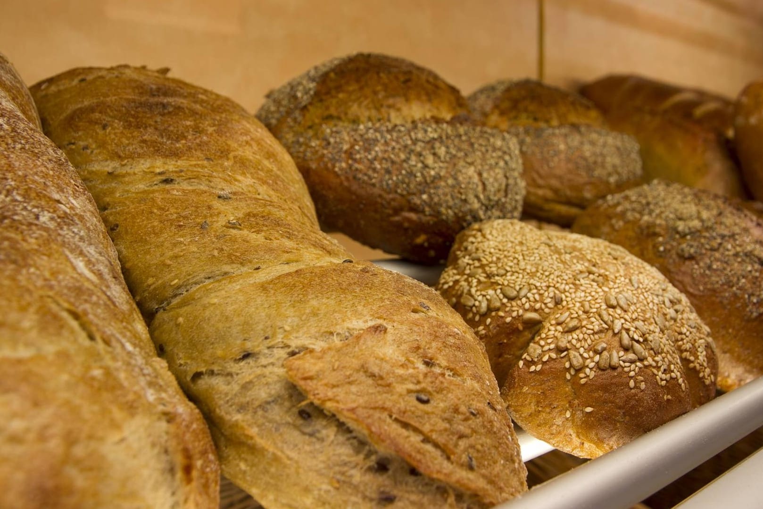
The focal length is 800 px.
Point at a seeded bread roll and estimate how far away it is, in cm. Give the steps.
Pixel: (579, 334)
Edge pixels: (453, 247), (687, 410)
Span in the image = √((687 - 453)² + (410 - 247)²) = 285 px
Physical span ≈ 10.5 cm
Depth = focal length · physical span / span in the image = 800 · 10.5 / 285 = 29.5 cm
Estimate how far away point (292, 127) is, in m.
0.361
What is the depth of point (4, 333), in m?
0.194
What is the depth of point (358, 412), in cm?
21.6
